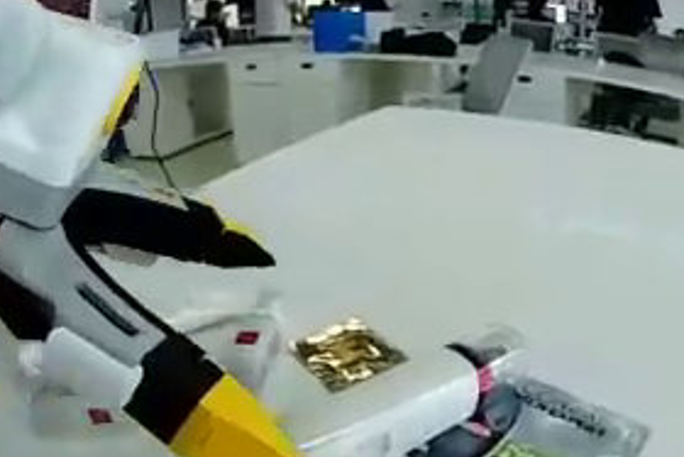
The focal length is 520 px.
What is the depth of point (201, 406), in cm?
15.3
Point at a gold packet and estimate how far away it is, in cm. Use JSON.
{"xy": [348, 353], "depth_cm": 37.2}
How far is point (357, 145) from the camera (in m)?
0.862
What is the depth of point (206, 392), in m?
0.156
